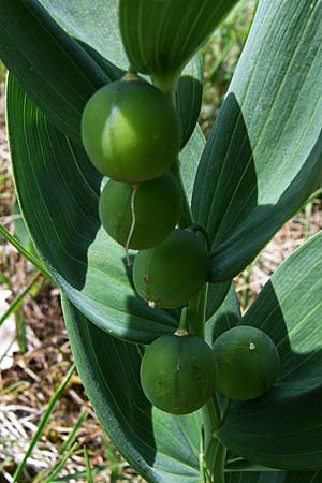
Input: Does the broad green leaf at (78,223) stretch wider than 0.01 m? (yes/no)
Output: Yes.
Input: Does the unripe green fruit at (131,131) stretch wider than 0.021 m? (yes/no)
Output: No.
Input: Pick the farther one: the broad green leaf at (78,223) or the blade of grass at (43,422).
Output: The blade of grass is farther.
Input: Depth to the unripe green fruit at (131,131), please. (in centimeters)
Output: 12.7 cm or so.
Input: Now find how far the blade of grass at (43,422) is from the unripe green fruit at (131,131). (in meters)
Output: It comes to 0.089 m.
